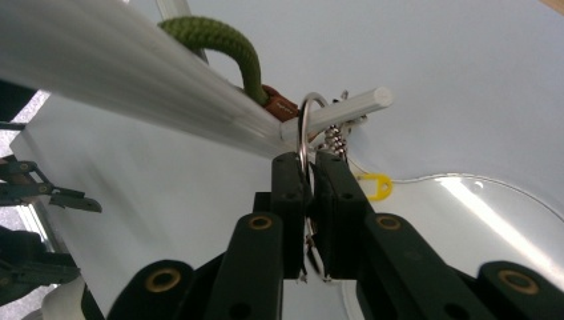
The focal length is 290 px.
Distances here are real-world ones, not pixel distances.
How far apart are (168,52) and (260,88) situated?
0.183 feet

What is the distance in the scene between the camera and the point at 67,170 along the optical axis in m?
0.36

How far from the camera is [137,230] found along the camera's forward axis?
316mm

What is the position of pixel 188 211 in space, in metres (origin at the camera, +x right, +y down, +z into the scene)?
(-0.097, 0.053, 0.299)

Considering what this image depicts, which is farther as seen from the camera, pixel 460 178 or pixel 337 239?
pixel 460 178

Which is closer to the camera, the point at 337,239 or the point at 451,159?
the point at 337,239

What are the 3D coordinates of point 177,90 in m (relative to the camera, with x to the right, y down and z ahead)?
(-0.023, -0.016, 0.065)

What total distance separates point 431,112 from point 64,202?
0.32 m

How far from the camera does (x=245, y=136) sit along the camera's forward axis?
0.10 m

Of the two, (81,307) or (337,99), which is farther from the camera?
(81,307)

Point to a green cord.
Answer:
[226,46]

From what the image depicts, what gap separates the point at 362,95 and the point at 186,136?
0.25m

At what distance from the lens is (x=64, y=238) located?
34.8 centimetres

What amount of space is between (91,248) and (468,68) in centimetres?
42.5

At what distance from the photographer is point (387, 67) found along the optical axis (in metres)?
0.25

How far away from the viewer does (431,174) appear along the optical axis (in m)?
0.23

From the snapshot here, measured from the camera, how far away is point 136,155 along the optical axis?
32.5cm

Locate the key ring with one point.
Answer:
(305, 126)

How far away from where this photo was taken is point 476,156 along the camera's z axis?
224 mm
